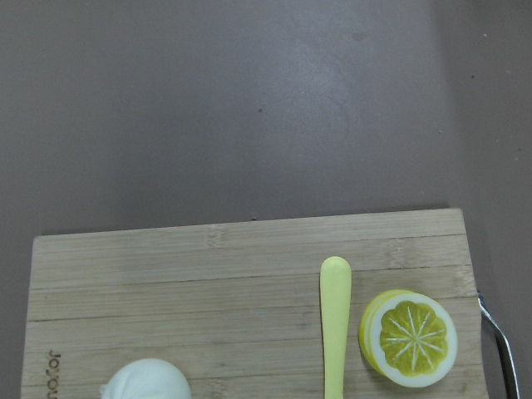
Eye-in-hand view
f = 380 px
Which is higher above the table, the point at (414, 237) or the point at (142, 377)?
The point at (142, 377)
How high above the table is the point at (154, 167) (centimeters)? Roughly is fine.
Approximately 0cm
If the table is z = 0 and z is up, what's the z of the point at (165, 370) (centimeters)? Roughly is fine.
Approximately 3cm
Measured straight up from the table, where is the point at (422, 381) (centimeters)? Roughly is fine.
Approximately 3cm
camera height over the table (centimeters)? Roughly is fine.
Approximately 30cm
